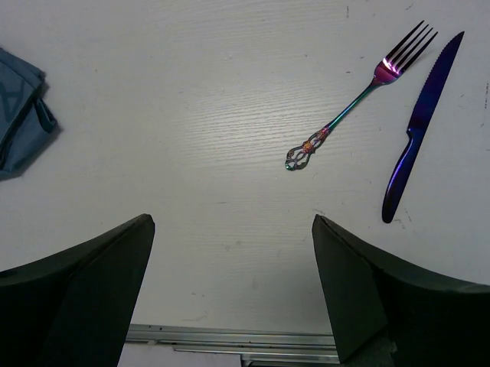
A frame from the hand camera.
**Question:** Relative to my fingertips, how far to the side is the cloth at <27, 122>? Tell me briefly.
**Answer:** Should be 11.9 inches left.

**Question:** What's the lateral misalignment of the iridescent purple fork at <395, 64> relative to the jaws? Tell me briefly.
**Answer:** 6.6 inches right or so.

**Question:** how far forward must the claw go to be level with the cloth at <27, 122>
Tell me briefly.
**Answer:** Estimated 9.9 inches.

